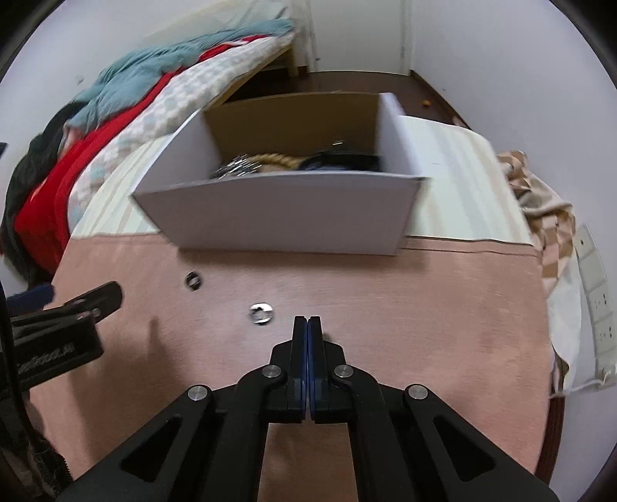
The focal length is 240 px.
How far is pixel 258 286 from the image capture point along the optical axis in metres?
0.157

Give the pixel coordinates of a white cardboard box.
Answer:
[278, 209]

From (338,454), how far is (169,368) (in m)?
0.122

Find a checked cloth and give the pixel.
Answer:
[540, 201]

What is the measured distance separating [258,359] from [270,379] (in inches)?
2.62

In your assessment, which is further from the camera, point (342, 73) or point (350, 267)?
point (342, 73)

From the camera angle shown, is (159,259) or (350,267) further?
(159,259)

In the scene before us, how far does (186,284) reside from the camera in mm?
165

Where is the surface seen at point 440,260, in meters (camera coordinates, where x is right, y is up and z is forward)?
(0.096, 0.001, 0.152)

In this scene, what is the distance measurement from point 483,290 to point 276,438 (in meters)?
0.167

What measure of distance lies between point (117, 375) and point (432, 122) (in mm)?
439

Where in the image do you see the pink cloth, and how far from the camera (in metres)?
(424,309), 0.136 metres

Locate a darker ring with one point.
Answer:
[193,280]

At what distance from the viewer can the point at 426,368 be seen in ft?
0.387

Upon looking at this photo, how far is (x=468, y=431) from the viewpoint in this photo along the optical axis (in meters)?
0.042

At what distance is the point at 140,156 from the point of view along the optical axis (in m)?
0.300

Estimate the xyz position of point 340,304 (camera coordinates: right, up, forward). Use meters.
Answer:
(0.020, -0.027, 0.146)

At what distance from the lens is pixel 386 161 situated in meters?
0.173

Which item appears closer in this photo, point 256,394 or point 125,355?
point 256,394

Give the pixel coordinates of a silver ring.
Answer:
(262, 312)

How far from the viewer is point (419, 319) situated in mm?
134

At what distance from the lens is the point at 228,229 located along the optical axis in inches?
5.98
